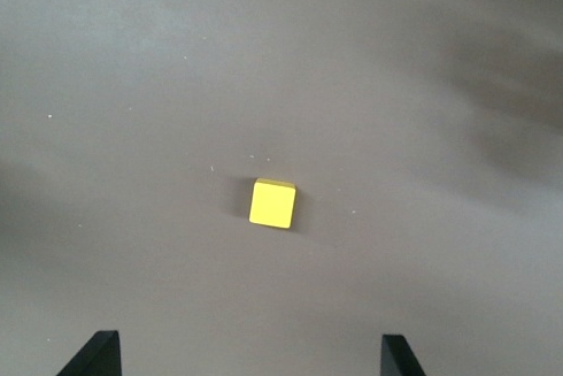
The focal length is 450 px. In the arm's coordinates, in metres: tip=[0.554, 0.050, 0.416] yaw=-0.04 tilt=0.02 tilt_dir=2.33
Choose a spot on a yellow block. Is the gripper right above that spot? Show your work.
Yellow block: pixel (272, 204)
Spot straight below the gripper: (277, 202)
Offset right in the picture: about -0.006 m
Offset up in the picture: about -0.002 m
Picture right, in the arm's axes = (cos(yaw), sin(yaw)) = (cos(-0.04), sin(-0.04)) = (0.999, -0.040)
Picture up, in the arm's axes = (-sin(yaw), cos(yaw)) = (0.040, 0.999)
Move = offset right * picture right + offset up * picture up = -0.006 * (0.999, -0.040) + (-0.002) * (0.040, 0.999) = (-0.006, -0.002) m
Target = tip + move = (0.554, 0.050) + (-0.006, -0.002) = (0.548, 0.048) m
Distance to move = sqrt((-0.006)^2 + (-0.002)^2) = 0.006 m
Lined up (within 0.02 m)? 0.006 < 0.02, so yes
